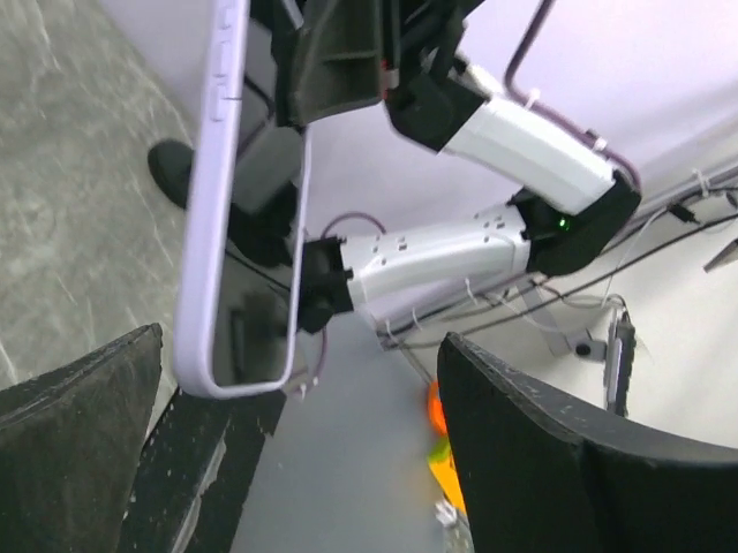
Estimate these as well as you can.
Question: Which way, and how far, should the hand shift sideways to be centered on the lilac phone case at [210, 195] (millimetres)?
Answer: 26 mm to the left.

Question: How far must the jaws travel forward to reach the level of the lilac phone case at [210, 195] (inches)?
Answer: Around 1.1 in.

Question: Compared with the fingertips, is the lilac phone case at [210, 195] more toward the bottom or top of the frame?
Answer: Top.

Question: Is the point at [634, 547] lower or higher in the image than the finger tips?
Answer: Lower.

